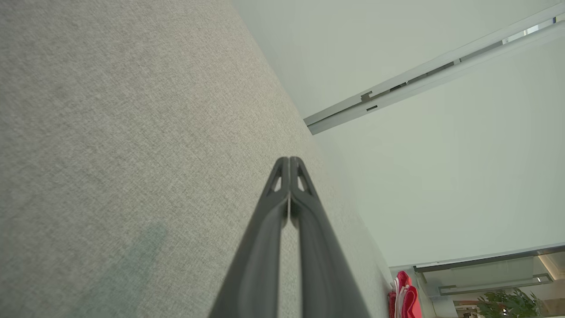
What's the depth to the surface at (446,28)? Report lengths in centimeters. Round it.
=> 54
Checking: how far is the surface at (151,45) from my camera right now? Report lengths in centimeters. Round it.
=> 18
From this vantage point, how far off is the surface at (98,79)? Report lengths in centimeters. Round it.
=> 14
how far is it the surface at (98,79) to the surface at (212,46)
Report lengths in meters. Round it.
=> 0.15
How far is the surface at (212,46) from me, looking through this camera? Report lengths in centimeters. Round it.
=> 25
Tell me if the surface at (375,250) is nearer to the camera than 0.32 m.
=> no
